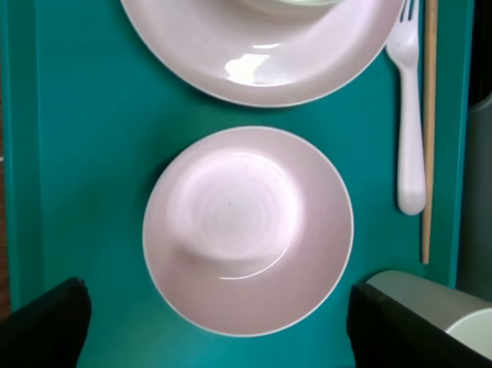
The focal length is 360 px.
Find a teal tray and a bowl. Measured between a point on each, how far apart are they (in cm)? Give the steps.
Teal tray: pixel (105, 115), depth ≈ 22.7 cm
Bowl: pixel (249, 219), depth ≈ 24.2 cm
Gap across the image ≈ 11.5 cm
Depth gap = 24.2 - 22.7 = 1.5 cm
Distance = √(gap across the image² + depth gap²) = √(11.5² + 1.5²) = 11.6 cm
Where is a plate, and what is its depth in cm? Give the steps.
Position in the image: (266, 56)
Opposite edges: (143, 40), (385, 40)
Apparent size = 385 - 143 = 242 px
Real size ≈ 15.3 cm
Depth = focal length · real size / apparent size = 360 · 15.3 / 242 = 22.8 cm
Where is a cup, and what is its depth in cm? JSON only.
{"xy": [489, 327], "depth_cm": 18.7}
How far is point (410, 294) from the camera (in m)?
0.221
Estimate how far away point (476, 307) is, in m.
0.187
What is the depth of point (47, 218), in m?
0.228
